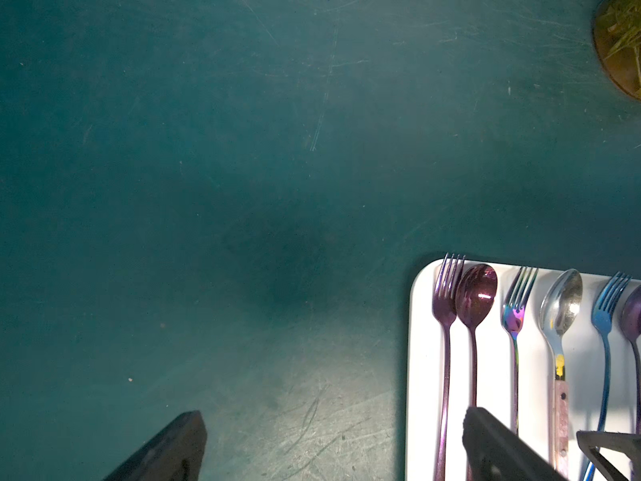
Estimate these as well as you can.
Q1. Is the camera closer to pixel <474, 115> than to pixel <507, 320>?
A1. No

Q2. Assess if pixel <542, 237> is at a larger distance from the camera than pixel <264, 435>.
A2. Yes

Q3. Looking at this photo, what's the depth of pixel <413, 201>? A rough figure will do.
A3. 26 cm

Q4. Camera-to-pixel <17, 89> range? A rough figure will do.
A4. 24 cm

Q5. Please estimate how far pixel <17, 89> lies from pixel <474, 115>. A rough figure will do.
A5. 41 cm

Q6. How far is pixel <393, 279> from me, looking through this camera? A rough figure will do.
A6. 24 cm

